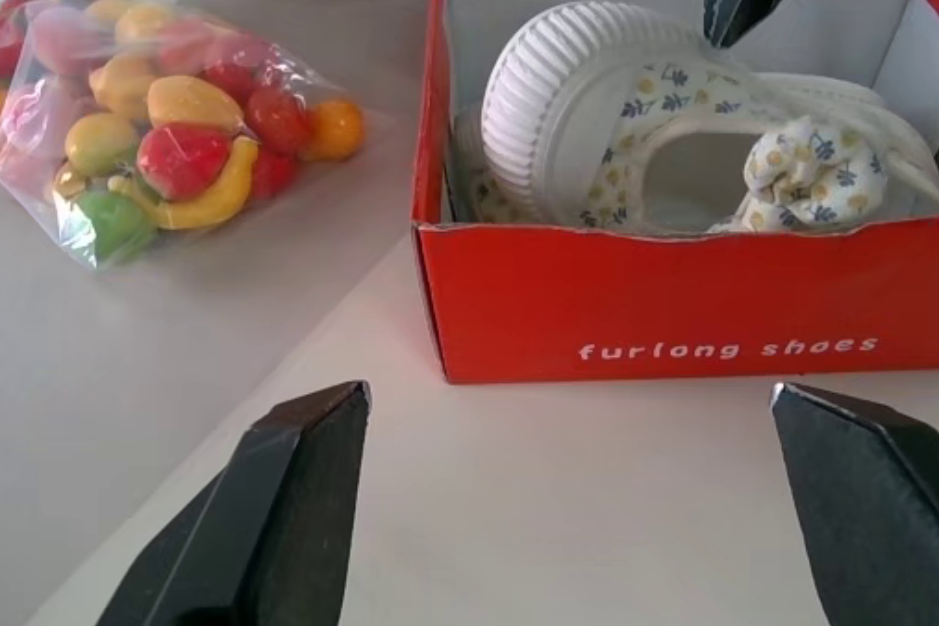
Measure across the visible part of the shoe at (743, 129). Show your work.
Physical size ≈ 14.8 cm
Opposite edges: (483, 104), (929, 148)
Size in pixels = √((929 - 483)² + (148 - 104)²) = 448 px
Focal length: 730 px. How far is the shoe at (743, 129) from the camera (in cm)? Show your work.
Distance = focal length · physical size / size in pixels = 730 · 14.8 / 448 = 24.1 cm
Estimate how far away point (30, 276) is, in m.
0.312
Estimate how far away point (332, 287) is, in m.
0.295
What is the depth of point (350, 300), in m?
0.290
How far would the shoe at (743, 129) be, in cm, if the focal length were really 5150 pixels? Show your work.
Distance = focal length · physical size / size in pixels = 5150 · 14.8 / 448 = 170.1 cm
